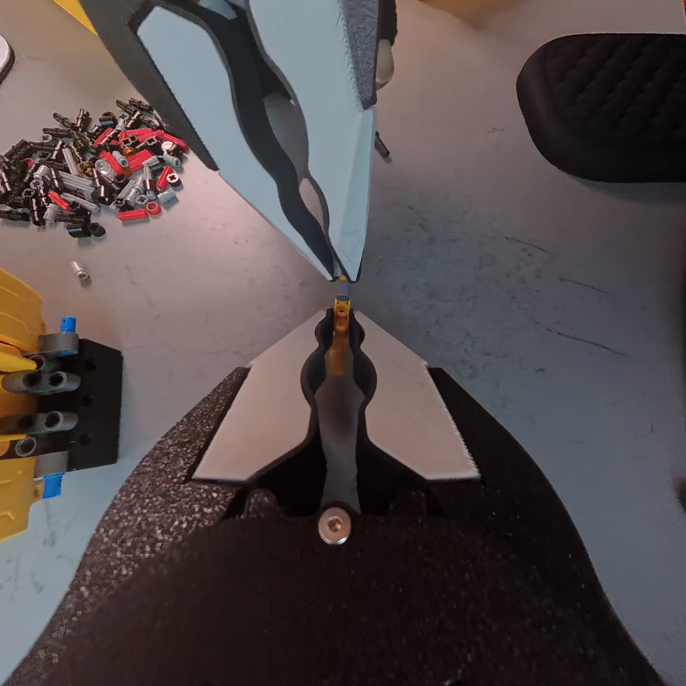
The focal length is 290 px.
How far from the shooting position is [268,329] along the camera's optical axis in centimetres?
16.2

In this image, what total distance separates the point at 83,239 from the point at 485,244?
24.7 cm

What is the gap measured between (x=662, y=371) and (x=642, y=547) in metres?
0.095

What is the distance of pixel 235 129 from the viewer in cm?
10.0

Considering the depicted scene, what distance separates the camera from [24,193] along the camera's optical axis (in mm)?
175

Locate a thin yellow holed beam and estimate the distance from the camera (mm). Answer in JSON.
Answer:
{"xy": [341, 327], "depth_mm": 138}

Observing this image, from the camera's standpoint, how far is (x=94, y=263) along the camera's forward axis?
0.168m

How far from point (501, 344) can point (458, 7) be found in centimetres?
30.8

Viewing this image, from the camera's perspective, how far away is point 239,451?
0.069 meters

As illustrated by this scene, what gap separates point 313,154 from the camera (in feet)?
0.325

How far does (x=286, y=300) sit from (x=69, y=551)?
15.2 cm

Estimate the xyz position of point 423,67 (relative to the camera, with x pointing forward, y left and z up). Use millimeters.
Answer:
(229, -64, 219)

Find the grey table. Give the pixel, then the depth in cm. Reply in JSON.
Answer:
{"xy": [482, 297], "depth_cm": 17.4}

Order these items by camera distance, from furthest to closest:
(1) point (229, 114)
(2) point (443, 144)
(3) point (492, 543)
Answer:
(2) point (443, 144) → (1) point (229, 114) → (3) point (492, 543)

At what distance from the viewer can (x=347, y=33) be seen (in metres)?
0.077

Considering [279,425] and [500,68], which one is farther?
[500,68]

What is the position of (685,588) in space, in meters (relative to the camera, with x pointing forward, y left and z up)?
(0.135, -0.160, -0.115)

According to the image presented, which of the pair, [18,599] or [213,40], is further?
[18,599]

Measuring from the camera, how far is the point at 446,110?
21.7cm
